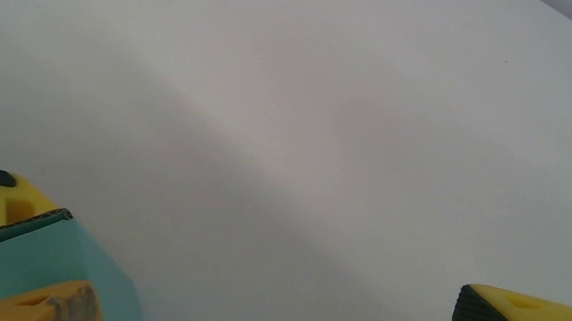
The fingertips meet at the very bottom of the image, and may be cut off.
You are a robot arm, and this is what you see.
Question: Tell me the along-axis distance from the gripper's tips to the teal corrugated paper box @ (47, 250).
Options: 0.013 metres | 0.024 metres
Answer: 0.024 metres

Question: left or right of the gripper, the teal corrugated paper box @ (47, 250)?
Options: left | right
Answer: left

